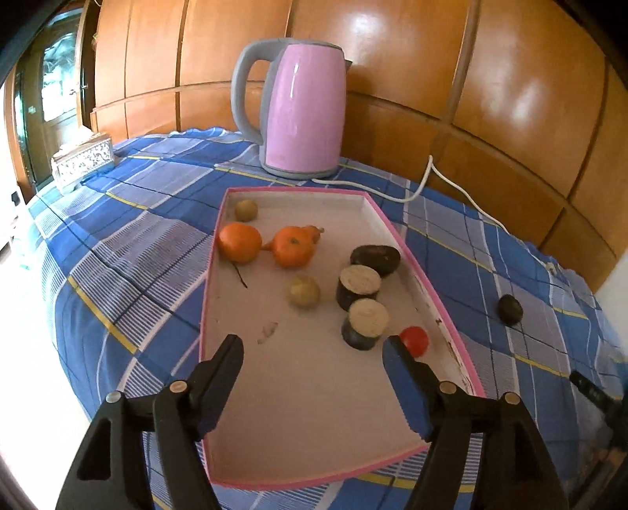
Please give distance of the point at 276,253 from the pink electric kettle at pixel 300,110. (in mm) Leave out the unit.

243

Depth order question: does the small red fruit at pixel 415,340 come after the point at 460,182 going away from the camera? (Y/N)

N

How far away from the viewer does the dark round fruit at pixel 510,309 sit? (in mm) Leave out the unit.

223

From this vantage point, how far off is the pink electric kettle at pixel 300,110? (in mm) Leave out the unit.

299

